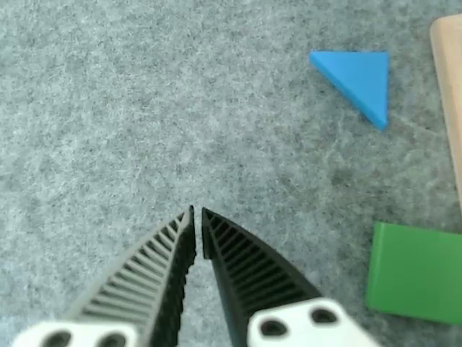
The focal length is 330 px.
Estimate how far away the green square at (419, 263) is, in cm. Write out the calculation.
Real size ≈ 3.4 cm
Endpoints: (412, 316), (424, 229)
Size in the image = √((424 - 412)² + (316 - 229)²) = 88 px
Depth = focal length × real size / size in the image = 330 × 3.4 / 88 = 12.8 cm
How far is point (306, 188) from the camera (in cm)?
15.1
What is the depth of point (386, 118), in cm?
15.1
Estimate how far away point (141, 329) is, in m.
0.073
